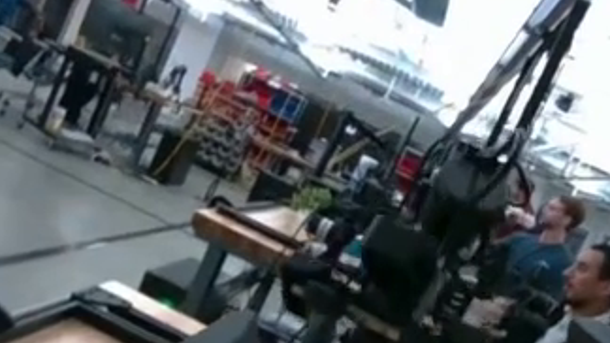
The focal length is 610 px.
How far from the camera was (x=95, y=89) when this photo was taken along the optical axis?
5.251 m

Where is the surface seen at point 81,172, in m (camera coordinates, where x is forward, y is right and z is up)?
(5.272, -1.831, -0.026)

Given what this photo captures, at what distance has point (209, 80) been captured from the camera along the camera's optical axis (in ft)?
16.522

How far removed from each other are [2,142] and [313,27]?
8.894 ft

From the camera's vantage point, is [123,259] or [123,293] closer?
[123,293]

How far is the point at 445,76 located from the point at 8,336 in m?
4.639

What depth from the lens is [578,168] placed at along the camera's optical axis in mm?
4560

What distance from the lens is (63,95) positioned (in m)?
5.310

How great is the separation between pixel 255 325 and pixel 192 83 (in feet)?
17.416

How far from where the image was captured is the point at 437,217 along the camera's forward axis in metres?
0.500

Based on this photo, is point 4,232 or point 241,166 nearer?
point 4,232

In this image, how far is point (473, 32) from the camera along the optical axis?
4861 millimetres

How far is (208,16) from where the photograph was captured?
5.294 meters

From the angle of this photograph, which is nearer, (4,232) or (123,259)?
(4,232)

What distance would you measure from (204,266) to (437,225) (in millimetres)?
1412

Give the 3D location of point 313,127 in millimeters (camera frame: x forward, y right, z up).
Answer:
(4863, 76, 333)

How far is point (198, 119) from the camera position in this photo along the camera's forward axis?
5.000 m
